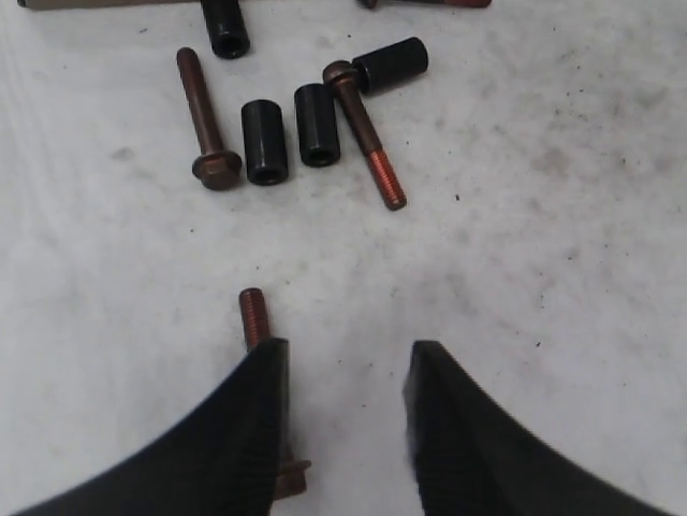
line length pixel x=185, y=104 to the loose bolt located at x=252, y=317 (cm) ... 10.7
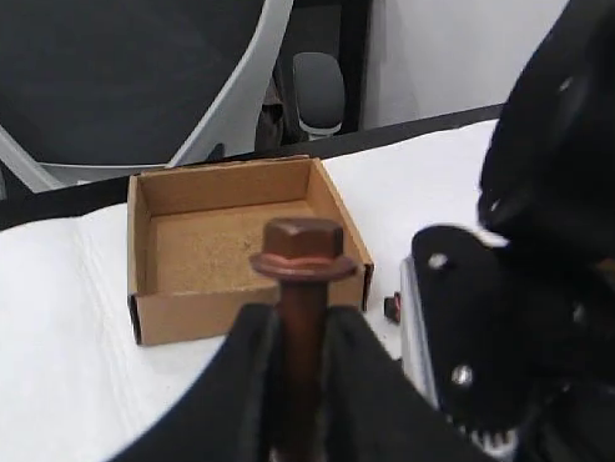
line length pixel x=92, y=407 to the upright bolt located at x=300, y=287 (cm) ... 28.3
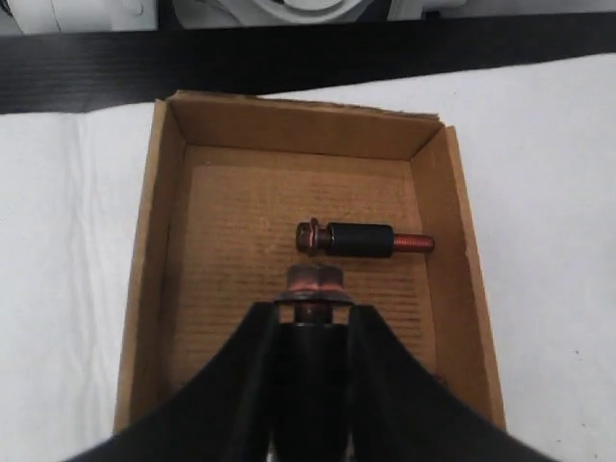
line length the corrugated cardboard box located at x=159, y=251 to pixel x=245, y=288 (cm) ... 4.8
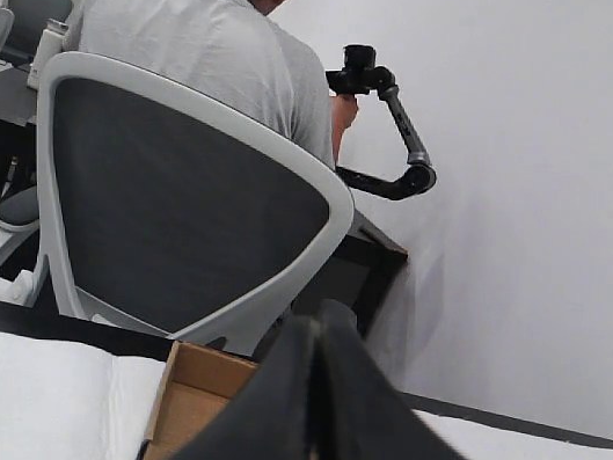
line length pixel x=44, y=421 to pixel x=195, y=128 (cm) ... 40.6
